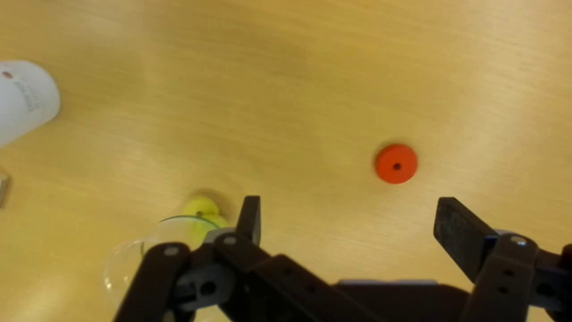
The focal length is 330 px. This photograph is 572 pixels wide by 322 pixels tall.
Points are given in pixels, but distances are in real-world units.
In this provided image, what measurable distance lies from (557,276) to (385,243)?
241mm

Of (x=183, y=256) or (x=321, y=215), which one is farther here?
(x=321, y=215)

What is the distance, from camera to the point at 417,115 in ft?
0.947

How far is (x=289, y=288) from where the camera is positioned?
0.085 metres

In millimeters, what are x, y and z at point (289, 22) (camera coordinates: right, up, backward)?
(2, 116, -270)

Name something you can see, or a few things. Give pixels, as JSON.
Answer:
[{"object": "orange ring", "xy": [397, 163]}]

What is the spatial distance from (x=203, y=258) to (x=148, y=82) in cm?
24.4

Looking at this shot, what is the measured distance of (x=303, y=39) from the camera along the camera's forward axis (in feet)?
0.900

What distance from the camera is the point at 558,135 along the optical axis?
280 millimetres

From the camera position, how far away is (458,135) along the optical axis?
0.291 meters

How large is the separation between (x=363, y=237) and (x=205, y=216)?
6.56 inches

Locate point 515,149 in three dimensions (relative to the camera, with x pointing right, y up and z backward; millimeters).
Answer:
(201, 12, -290)

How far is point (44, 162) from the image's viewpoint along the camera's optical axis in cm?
35.6

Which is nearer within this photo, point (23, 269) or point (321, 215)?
point (321, 215)

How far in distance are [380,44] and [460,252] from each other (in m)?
0.188

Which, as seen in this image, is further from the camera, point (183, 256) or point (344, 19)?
point (344, 19)

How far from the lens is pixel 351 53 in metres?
0.274

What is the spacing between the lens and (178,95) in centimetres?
30.7
